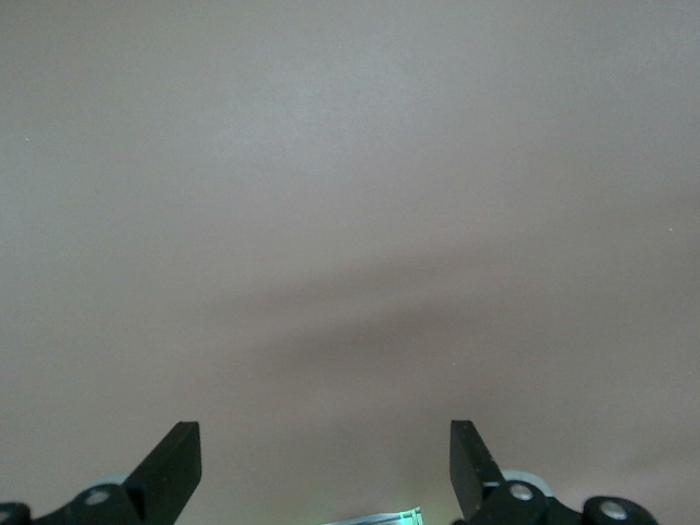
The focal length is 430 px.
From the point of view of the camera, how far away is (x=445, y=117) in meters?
0.527

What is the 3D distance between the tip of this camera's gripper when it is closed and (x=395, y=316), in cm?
42.2

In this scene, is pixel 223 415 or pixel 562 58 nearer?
pixel 562 58

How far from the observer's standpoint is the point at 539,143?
1.760 feet

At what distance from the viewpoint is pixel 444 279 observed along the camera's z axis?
571mm

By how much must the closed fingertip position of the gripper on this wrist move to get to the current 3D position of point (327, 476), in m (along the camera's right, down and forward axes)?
(-0.028, 0.251, 0.467)

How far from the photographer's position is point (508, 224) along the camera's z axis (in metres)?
0.557

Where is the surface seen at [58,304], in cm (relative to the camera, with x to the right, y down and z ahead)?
(-39.7, 5.0, 56.6)

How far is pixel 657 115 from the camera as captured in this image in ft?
1.747

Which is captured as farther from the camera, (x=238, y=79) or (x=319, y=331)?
(x=319, y=331)

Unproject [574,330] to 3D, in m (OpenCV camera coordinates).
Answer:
(0.310, 0.089, 0.591)

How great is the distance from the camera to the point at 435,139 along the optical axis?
20.96 inches

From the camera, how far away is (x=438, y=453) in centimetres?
62.8

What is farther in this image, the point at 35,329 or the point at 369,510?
the point at 369,510

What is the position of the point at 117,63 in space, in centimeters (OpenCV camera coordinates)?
(-28.3, -24.4, 50.5)

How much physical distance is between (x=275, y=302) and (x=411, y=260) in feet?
0.629

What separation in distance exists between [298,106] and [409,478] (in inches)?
21.68

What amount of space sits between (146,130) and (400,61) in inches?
12.79

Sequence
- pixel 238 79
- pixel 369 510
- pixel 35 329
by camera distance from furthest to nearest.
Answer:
pixel 369 510, pixel 35 329, pixel 238 79

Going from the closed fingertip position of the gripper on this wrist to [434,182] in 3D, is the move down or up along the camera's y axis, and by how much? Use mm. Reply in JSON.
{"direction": "up", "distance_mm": 171}

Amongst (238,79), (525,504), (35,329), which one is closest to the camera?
(525,504)

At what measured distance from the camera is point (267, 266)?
0.562m

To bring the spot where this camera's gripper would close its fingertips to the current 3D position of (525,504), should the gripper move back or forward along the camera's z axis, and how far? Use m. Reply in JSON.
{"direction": "back", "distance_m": 0.066}

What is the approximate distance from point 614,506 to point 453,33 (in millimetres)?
535

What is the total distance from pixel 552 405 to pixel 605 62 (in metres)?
0.464

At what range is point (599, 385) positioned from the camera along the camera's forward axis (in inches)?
24.01

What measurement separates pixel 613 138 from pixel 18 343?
0.837m
